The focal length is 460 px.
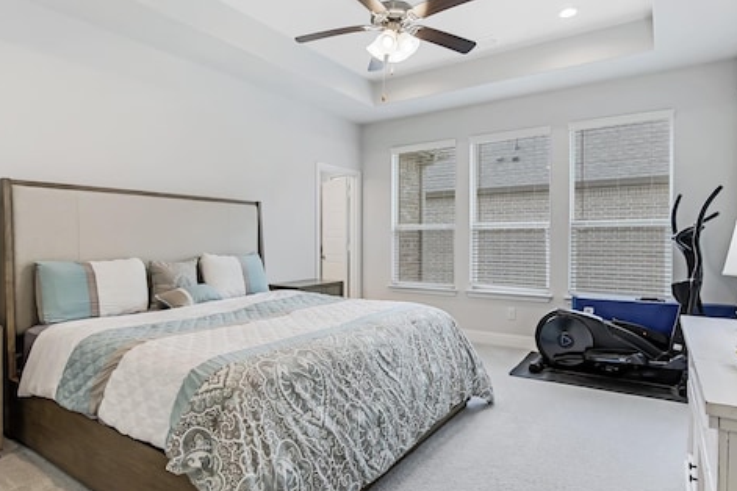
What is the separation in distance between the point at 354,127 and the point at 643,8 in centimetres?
338

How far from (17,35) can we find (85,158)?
0.85 meters

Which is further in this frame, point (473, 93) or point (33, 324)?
point (473, 93)

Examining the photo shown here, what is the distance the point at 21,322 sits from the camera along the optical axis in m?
2.82

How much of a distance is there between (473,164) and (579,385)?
2655mm

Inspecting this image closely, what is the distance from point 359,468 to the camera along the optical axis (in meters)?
2.00

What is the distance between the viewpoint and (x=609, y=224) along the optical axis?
453 centimetres

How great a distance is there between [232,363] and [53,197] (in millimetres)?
2139

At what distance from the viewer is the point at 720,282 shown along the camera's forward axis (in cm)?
401

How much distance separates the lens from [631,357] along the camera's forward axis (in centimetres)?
370

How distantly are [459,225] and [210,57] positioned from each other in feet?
10.4

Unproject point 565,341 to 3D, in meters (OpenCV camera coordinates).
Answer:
(1.66, 0.81, 3.87)

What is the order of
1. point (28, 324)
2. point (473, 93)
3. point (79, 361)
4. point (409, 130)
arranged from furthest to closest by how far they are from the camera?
point (409, 130)
point (473, 93)
point (28, 324)
point (79, 361)

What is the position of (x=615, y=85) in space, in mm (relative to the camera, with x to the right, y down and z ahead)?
(2408, -1564, 4485)

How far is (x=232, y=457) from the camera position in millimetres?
1527

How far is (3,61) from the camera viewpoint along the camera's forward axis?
2925 millimetres

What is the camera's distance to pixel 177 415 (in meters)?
1.70

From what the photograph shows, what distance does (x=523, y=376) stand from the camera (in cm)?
393

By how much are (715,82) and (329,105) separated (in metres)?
3.71

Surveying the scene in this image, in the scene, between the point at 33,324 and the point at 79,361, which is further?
the point at 33,324

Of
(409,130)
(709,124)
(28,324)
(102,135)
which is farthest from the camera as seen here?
(409,130)

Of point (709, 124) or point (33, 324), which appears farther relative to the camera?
point (709, 124)

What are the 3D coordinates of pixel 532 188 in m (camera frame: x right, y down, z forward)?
(1.78, -0.62, 4.99)
